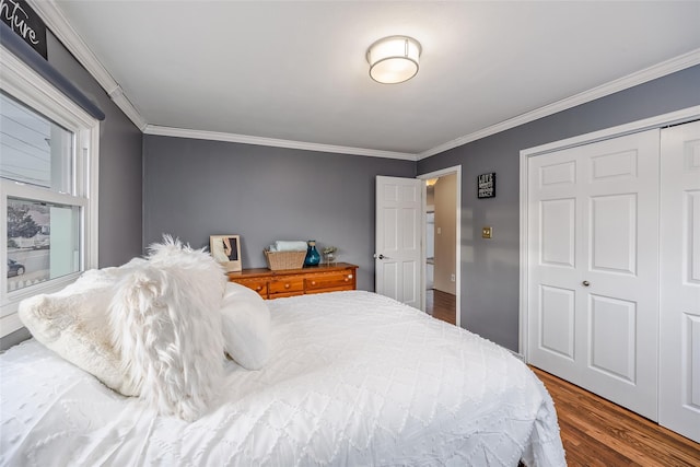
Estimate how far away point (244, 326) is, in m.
1.240
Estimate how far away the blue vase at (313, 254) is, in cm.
357.0
